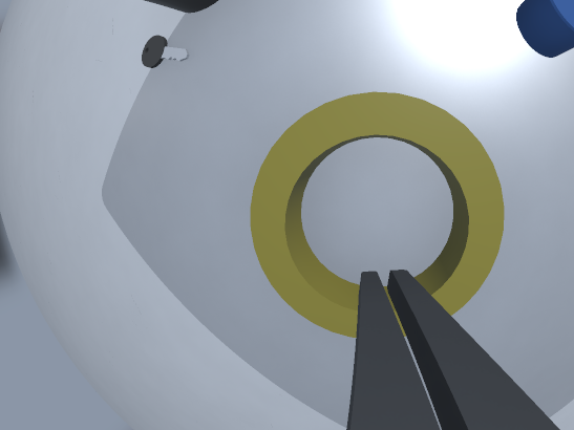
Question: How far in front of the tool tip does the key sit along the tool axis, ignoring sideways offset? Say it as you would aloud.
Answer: eight centimetres

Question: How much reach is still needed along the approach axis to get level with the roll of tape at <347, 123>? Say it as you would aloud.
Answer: two centimetres

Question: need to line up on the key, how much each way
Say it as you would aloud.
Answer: twelve centimetres left and eleven centimetres up

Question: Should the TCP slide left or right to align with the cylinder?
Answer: right

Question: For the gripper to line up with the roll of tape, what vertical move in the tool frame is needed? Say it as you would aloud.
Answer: five centimetres up

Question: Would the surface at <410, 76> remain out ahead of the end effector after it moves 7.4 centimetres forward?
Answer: no

